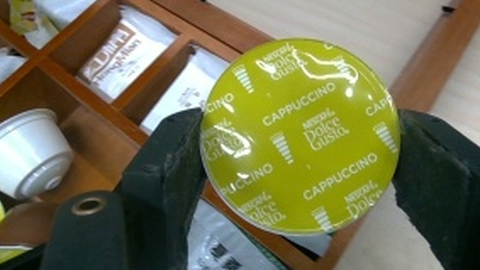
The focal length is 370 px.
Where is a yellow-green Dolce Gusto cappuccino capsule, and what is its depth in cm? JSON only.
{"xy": [299, 124], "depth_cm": 8.4}
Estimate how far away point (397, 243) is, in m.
0.198
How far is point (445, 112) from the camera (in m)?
0.230
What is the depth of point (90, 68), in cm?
22.3
